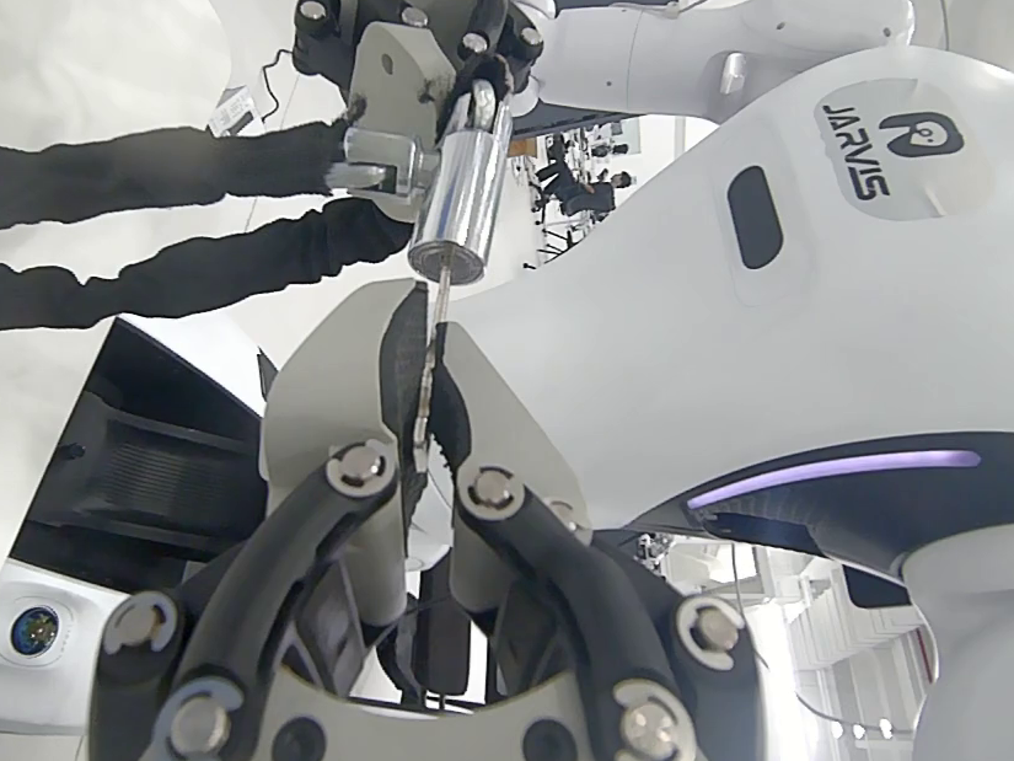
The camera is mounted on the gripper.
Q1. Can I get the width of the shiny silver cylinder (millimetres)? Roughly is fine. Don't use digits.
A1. fifteen millimetres

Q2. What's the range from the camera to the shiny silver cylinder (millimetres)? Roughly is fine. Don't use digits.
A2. one hundred thirty millimetres

